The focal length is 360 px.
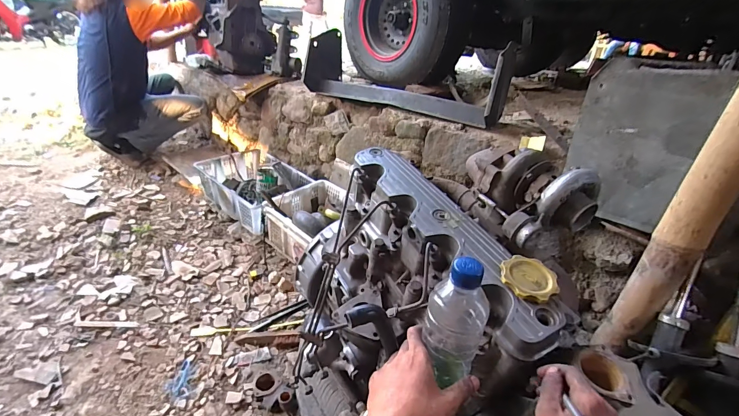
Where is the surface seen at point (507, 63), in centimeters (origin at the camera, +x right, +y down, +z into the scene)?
(46.7, -48.7, 122.0)

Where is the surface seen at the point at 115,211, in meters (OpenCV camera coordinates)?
(-1.140, 0.015, 1.587)

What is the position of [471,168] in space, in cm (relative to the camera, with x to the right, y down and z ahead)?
(20.2, -7.8, 71.2)

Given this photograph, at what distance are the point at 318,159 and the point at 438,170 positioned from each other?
2.056 feet

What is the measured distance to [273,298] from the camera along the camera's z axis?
1.282 m

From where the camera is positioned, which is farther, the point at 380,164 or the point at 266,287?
the point at 266,287

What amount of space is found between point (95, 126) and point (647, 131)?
7.264ft

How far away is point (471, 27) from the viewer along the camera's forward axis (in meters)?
2.203

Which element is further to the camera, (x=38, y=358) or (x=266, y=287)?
(x=266, y=287)

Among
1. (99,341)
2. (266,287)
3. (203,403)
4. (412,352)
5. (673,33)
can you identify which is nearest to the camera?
(412,352)

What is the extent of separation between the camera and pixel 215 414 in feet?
2.947

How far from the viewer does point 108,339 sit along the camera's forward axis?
3.421ft

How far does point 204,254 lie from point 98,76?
1.029 meters

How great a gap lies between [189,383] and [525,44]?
201.5cm

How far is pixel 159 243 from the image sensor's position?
146.2 cm

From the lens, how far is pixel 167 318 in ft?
3.767

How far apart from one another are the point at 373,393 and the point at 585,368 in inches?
10.67

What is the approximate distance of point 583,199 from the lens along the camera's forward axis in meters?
0.591

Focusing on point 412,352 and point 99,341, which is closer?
point 412,352

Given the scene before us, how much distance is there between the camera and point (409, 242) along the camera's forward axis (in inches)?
23.72

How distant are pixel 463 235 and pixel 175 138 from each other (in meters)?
2.127

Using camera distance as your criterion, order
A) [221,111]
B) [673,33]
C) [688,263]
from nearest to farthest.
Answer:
[688,263] → [673,33] → [221,111]

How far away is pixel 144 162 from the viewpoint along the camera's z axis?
6.340 feet
